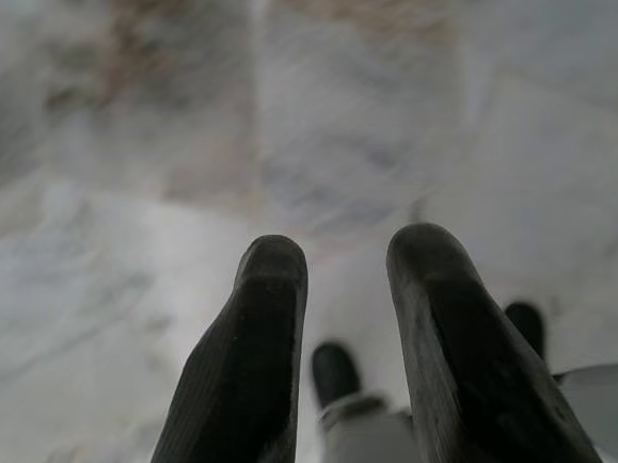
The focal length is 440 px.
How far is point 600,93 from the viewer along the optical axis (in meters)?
0.820

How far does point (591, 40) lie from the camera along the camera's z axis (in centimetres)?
83.1

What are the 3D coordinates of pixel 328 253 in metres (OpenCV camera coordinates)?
(0.029, 0.033, 0.636)

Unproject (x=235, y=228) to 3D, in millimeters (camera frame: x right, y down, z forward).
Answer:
(-107, -3, 633)

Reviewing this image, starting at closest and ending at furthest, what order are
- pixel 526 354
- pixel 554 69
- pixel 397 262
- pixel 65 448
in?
pixel 526 354, pixel 397 262, pixel 65 448, pixel 554 69

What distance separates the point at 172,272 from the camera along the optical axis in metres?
0.629

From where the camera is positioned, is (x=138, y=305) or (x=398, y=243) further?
(x=138, y=305)

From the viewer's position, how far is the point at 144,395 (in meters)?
0.621

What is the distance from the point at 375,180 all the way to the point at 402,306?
0.569 metres

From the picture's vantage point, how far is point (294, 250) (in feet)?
0.393

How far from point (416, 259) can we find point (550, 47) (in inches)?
36.20

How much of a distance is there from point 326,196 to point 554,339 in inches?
16.16

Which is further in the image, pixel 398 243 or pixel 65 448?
pixel 65 448

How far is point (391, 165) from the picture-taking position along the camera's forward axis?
648mm

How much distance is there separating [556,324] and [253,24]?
649mm

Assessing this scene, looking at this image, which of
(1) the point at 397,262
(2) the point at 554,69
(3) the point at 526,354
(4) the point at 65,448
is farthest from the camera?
(2) the point at 554,69

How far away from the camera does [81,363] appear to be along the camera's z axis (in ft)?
2.033

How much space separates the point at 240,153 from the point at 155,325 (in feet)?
0.914

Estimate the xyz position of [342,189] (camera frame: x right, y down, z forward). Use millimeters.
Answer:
(49, -62, 641)

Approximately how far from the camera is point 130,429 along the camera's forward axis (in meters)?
0.619

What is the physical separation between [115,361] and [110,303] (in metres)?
0.083

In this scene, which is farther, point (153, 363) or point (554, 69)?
point (554, 69)

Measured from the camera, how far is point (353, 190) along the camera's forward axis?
642 mm
